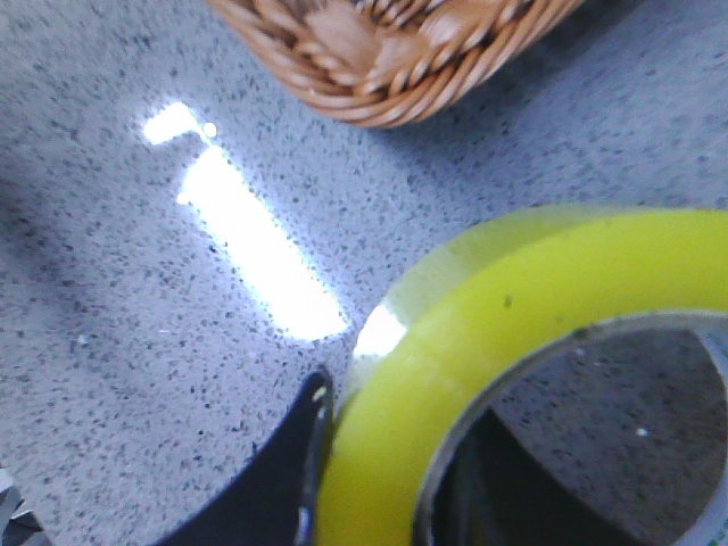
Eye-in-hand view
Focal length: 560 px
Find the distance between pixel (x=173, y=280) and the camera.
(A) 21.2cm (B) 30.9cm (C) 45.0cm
A

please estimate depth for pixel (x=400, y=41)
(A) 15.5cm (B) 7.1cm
A

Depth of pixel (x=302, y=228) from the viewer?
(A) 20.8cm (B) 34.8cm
A

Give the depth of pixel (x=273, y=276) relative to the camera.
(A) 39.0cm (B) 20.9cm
B

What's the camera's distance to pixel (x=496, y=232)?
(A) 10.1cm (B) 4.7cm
A

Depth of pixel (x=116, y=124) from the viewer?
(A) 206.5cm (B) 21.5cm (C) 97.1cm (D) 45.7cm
B

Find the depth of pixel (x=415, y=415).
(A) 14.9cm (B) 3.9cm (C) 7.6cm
C

